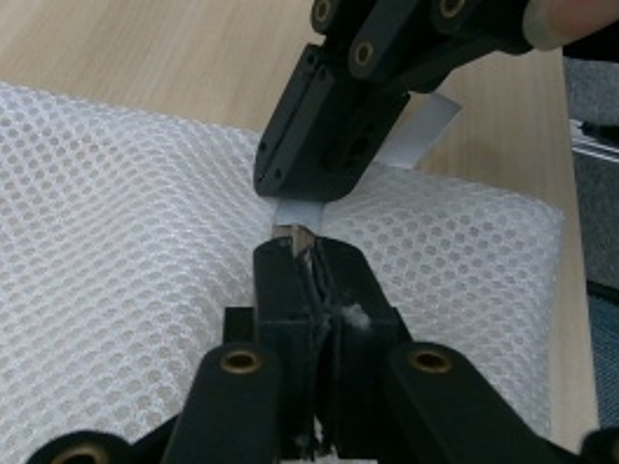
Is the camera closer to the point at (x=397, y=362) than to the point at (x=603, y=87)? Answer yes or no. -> Yes.
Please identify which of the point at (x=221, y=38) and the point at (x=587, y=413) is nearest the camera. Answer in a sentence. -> The point at (x=587, y=413) is closer.
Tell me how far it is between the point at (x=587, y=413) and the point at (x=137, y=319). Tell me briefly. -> About 11 cm apart.
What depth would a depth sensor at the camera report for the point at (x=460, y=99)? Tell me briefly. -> About 19 cm.
